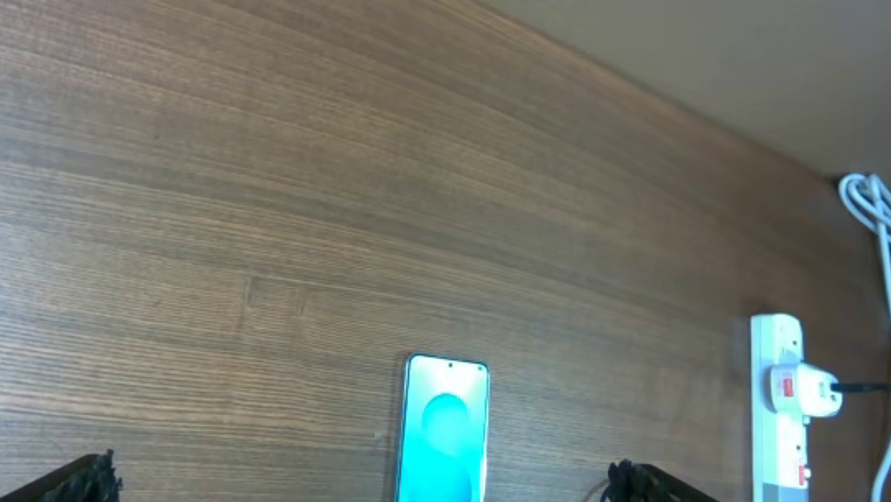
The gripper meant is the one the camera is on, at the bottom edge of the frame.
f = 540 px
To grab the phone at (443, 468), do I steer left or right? right
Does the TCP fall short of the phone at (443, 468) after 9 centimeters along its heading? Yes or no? Yes
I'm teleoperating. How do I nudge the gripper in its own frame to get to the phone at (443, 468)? 4.8 centimeters to the right, 20.1 centimeters down and 21.4 centimeters forward
